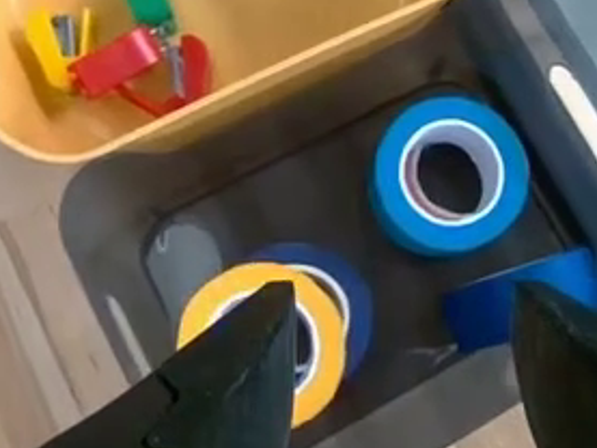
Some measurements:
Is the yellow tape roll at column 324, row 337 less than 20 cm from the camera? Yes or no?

No

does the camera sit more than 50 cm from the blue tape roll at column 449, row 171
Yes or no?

No

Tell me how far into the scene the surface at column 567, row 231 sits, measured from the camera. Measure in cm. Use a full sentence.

The surface at column 567, row 231 sits 31.3 cm from the camera.

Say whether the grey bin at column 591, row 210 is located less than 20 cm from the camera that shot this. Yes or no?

No

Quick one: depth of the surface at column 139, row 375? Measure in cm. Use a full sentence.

The estimated depth of the surface at column 139, row 375 from the camera is 23.7 cm.

